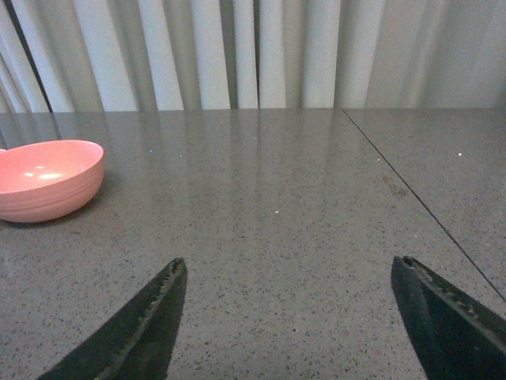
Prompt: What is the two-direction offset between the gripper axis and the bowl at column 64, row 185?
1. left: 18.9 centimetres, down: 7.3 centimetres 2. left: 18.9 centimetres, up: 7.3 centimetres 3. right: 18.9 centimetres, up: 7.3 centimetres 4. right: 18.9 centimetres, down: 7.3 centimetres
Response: 1.

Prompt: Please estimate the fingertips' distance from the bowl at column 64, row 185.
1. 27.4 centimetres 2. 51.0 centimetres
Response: 1.

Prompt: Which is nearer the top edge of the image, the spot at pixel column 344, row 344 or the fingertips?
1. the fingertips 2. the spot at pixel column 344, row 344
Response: 1.

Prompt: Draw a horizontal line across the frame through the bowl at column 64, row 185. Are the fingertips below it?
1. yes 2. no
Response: 1.

